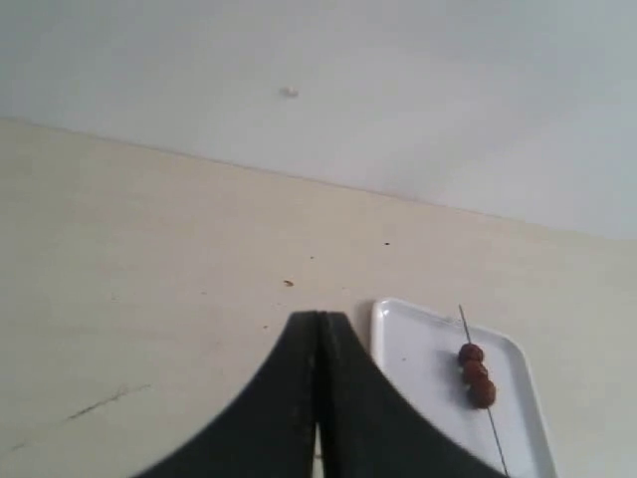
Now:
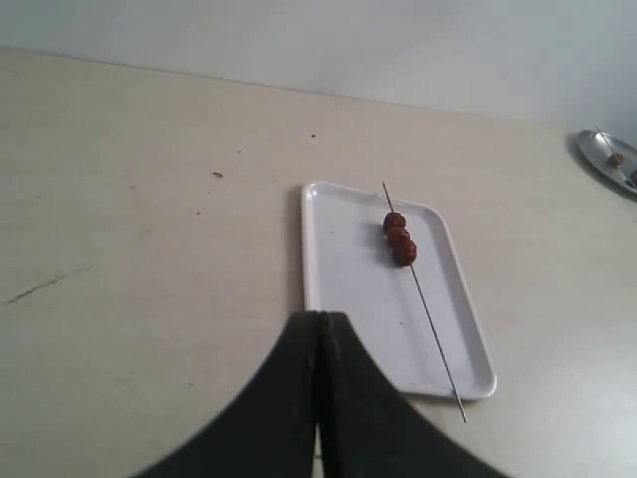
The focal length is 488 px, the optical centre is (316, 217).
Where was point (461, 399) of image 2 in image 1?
out of view
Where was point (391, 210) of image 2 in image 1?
[468, 340]
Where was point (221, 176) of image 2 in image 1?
[292, 285]
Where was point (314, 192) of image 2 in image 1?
[385, 311]
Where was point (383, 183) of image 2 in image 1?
[460, 306]
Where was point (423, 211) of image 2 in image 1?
[503, 342]
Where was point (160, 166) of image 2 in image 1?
[233, 271]
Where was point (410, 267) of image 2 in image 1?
[487, 411]
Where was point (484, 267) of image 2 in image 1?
[570, 417]
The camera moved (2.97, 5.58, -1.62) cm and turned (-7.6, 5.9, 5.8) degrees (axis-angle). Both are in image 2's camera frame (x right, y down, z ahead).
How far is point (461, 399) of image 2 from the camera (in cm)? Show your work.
In image 1: out of view, so can't triangulate
Depth by eye: about 45.9 cm
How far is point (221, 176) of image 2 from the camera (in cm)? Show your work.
In image 1: (292, 285)
Lens distortion: small
With the camera's turn undone = (292, 285) rotated by (7.6, -5.9, -5.8) degrees = (245, 225)
Shift in y = 225 - 176 = 49 px
Pixels from centre = 225 - 217 = 8 px
Depth = (focal length * move down - pixels from centre * move ahead) / shift = (488 * 5.58 - 8 * (-1.62)) / 49 = (2723.04 - (-12.96)) / 49 = 2736 / 49 = 55.8 cm
